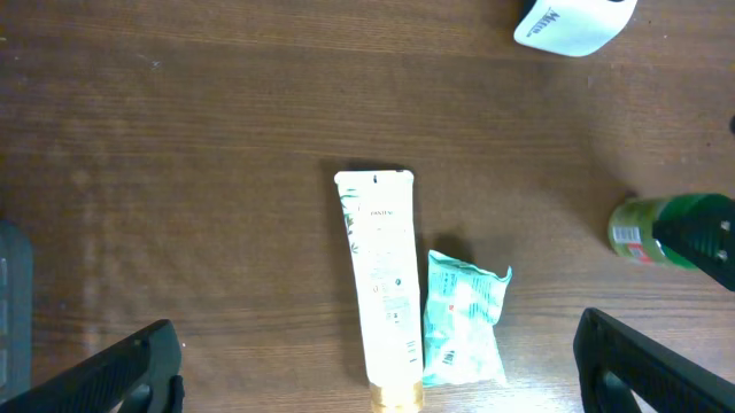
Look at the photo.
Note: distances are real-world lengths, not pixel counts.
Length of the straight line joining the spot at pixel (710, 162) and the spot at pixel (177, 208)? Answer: About 0.563 metres, straight-line.
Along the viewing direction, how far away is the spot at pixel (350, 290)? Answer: 0.355 metres from the camera.
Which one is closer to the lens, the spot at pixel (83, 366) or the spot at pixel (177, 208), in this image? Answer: The spot at pixel (83, 366) is nearer.
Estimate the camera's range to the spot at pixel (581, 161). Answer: I'd estimate 0.391 metres.
